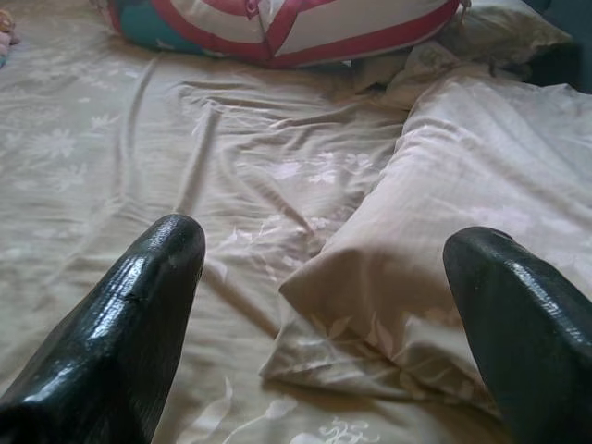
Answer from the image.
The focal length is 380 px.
Prompt: From the camera, how far is the point at (213, 176), in cm? Round it. Don't use digits.
Response: fifty-eight centimetres

Prompt: Please compute the straight-line distance between the point at (213, 176) and the point at (350, 154). In cm, please. Round it. Don't use digits.
Response: twenty-five centimetres

Prompt: For the point at (387, 317) and the point at (107, 222), which is farther from the camera?
Response: the point at (107, 222)

Prompt: Depth to the point at (350, 154), please. In cm, please. Round it. Don't use digits.
Response: sixty-seven centimetres

Prompt: Please report the distance between the lens and the point at (438, 117). In cm, please. Round it. Don't use digits.
Response: fifty-seven centimetres

Prompt: Which one is closer to the lens, the point at (443, 92) or the point at (101, 296), in this image?
Response: the point at (101, 296)

